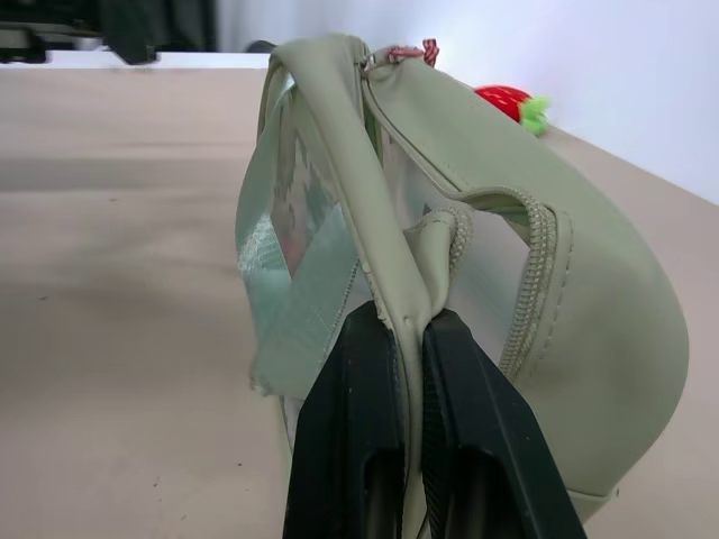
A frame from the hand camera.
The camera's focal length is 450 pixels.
Give me the range from the camera to pixel <673, 189>. (Unit: inches)
22.5 in
Tell me the distance between pixel <481, 165> and pixel <628, 268>. (Unit: inches)
1.7 in
Estimate depth: pixel <585, 321>. (Unit: inches)
3.5 in
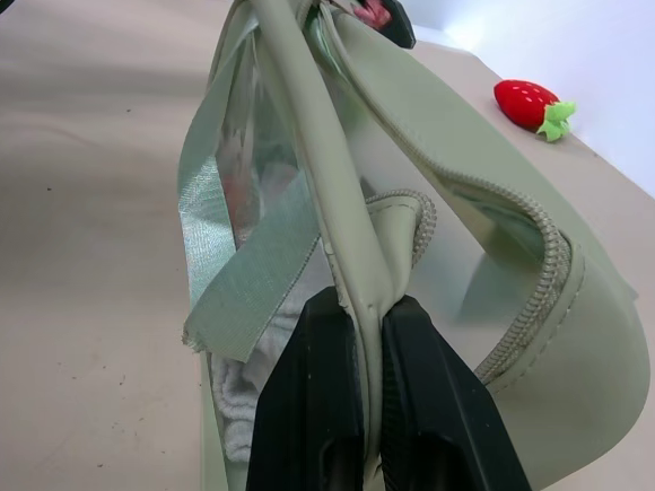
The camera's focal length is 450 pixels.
Give me the range from the camera to pixel <540, 93>. (Unit: inches)
24.8 in
Tell me the distance between pixel <483, 53> and pixel <418, 400>. (Unit: inches)
36.6 in
Estimate depth: pixel <575, 238>. (Unit: inches)
3.2 in
